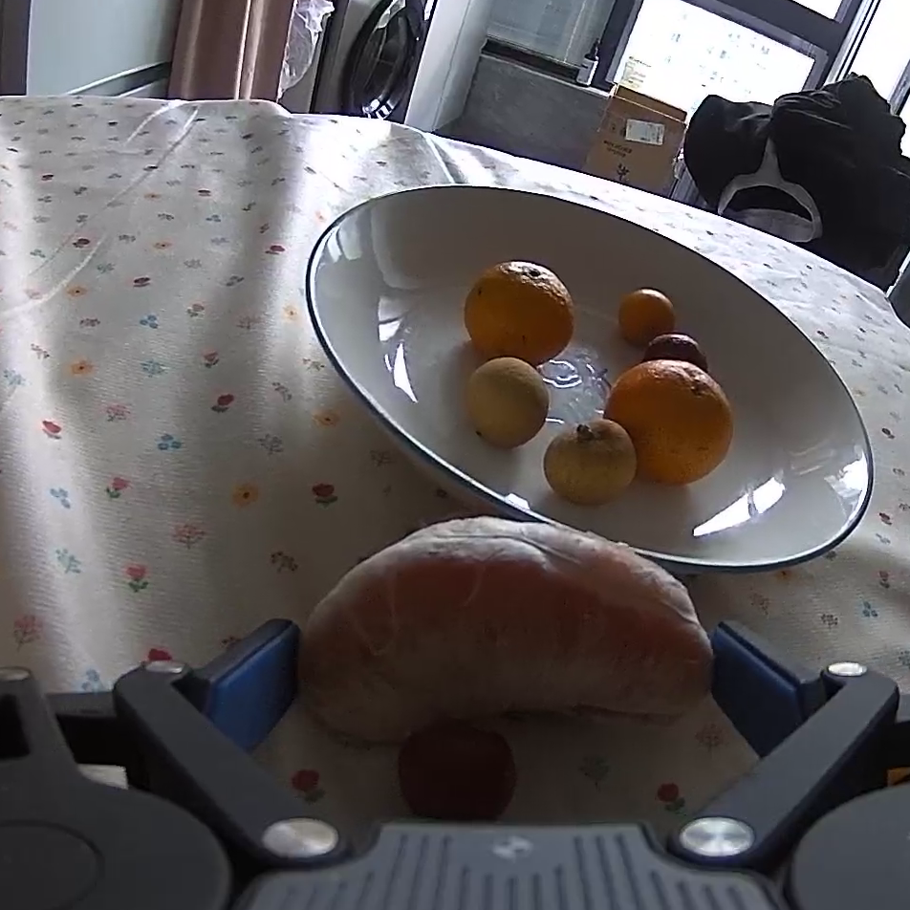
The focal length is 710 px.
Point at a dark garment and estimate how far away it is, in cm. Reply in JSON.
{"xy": [815, 149], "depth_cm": 104.1}
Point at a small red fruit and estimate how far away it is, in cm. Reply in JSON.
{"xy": [459, 770], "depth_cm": 13.6}
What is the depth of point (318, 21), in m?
1.21
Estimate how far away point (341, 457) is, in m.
0.21
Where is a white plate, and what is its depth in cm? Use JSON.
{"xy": [423, 245], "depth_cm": 27.2}
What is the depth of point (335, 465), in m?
0.21
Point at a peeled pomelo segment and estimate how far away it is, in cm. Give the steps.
Location: (509, 637)
Edge pixels: (491, 518), (509, 713)
Size in the image = sqrt((509 - 491)^2 + (713 - 518)^2) = 196 px
Physical size ≈ 4.3 cm
Depth = focal length * physical size / size in the image = 710 * 4.3 / 196 = 15.6 cm
